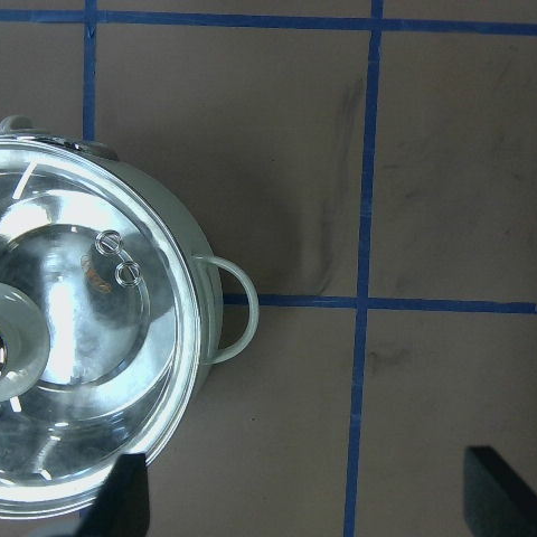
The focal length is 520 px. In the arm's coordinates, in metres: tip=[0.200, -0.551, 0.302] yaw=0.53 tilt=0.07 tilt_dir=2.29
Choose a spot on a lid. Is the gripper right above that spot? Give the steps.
Lid: at (116, 380)
Going straight down, the gripper lands at: (282, 324)
Error right in the picture ~ -0.123 m
Error up in the picture ~ -0.028 m
Picture right, in the arm's axes = (cos(yaw), sin(yaw)) = (cos(0.53), sin(0.53)) = (0.863, 0.506)
Picture up, in the arm's axes = (-sin(yaw), cos(yaw)) = (-0.506, 0.863)
Move = error right * picture right + error up * picture up = -0.123 * (0.863, 0.506) + (-0.028) * (-0.506, 0.863) = (-0.092, -0.086) m
Goal = tip + move = (0.200, -0.551) + (-0.092, -0.086) = (0.108, -0.637) m
Distance to move = sqrt((-0.092)**2 + (-0.086)**2) = 0.126 m
Lined up (within 0.02 m)? 0.126 >= 0.02, so no
